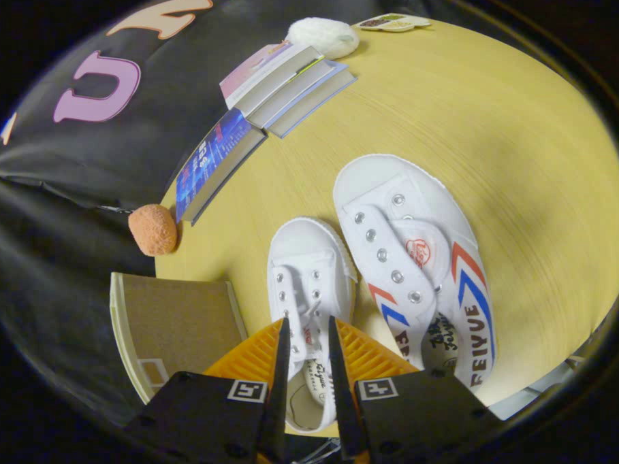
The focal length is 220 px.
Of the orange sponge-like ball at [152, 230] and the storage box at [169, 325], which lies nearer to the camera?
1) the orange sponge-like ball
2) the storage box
2) the storage box
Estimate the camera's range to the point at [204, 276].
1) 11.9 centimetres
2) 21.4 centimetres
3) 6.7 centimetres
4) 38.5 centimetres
4) 38.5 centimetres
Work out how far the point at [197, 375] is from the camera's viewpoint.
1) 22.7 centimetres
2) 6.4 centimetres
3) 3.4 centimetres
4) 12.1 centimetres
2) 6.4 centimetres
